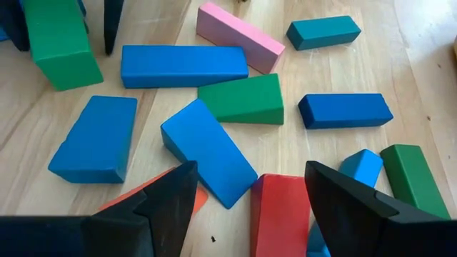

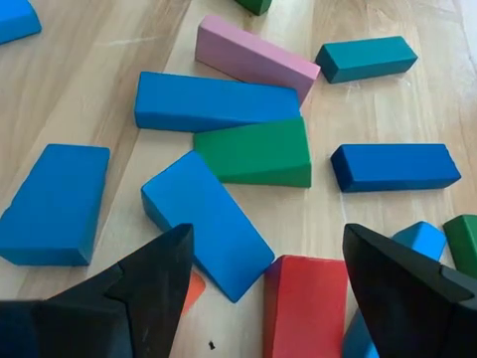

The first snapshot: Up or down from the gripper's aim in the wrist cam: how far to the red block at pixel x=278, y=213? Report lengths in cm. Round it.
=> 3 centimeters down
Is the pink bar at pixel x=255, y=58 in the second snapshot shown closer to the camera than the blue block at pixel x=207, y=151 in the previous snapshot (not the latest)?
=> No
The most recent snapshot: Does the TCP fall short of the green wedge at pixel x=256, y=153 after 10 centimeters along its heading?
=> No
